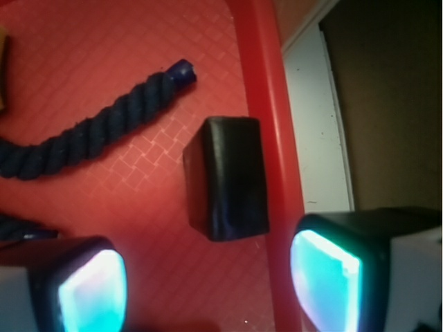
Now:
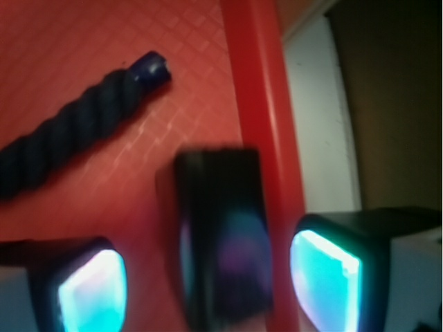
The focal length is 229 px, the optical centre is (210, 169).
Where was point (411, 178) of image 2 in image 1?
[391, 157]
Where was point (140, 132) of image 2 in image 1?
[171, 120]
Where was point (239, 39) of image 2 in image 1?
[248, 50]
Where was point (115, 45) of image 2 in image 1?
[153, 55]
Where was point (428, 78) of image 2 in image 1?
[399, 74]
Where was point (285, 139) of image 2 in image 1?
[283, 124]
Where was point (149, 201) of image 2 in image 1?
[177, 174]
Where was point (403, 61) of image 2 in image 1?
[380, 63]
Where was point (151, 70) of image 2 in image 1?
[182, 73]
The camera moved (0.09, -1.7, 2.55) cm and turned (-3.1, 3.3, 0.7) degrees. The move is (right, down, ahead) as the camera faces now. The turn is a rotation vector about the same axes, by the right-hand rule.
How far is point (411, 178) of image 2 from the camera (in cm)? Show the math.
Match in image 1: (391, 157)
Lens distortion: too large to triangulate
Depth: about 9.1 cm
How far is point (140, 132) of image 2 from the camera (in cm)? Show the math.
Match in image 1: (171, 120)
Lens distortion: small
Corrected for the turn = (171, 120) rotated by (3.1, -3.3, -0.7) degrees = (156, 107)
Parallax in y = 107 - 132 = -25 px
Pixels from centre = 107 - 169 = -62 px
Depth = (focal length * move down - pixels from centre * move ahead) / parallax = (229 * (-1.7) - (-62) * 2.55) / (-25) = (-389.3 - (-158.1)) / (-25) = -231.2 / (-25) = 9.2 cm
